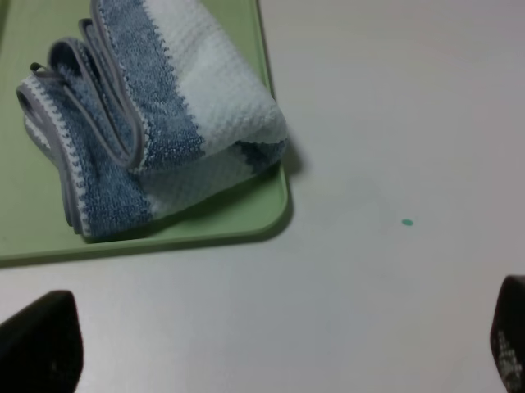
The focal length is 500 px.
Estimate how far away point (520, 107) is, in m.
0.46
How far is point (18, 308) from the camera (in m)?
0.36
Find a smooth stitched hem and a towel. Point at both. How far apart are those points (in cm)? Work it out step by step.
Smooth stitched hem: at (125, 99), depth ≈ 36.1 cm
Towel: at (156, 123), depth ≈ 34.4 cm
Gap across the image ≈ 3.2 cm
Depth gap = 36.1 - 34.4 = 1.7 cm
Total distance = sqrt(gap across the image^2 + depth gap^2) = sqrt(3.2^2 + 1.7^2) = 3.6 cm
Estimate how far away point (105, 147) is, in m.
0.36
